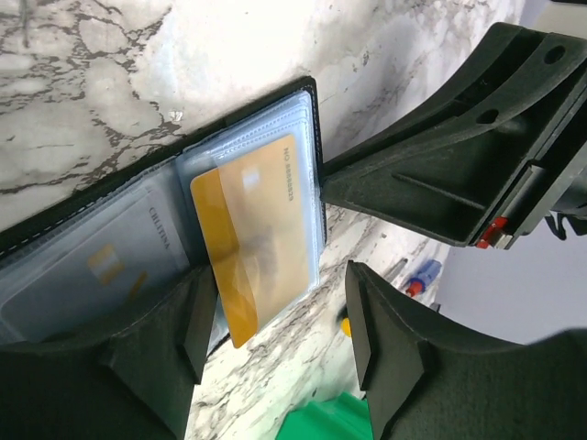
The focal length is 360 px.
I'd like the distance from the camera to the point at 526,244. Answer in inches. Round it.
The point at 526,244 sits about 24 inches away.
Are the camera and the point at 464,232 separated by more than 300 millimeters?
Nope
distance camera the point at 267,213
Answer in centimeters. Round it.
16 centimeters.
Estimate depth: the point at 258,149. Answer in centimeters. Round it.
Somewhere near 14 centimeters.
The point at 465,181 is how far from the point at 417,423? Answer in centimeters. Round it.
roughly 14 centimeters
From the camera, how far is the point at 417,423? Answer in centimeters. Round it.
I'd say 7 centimeters.
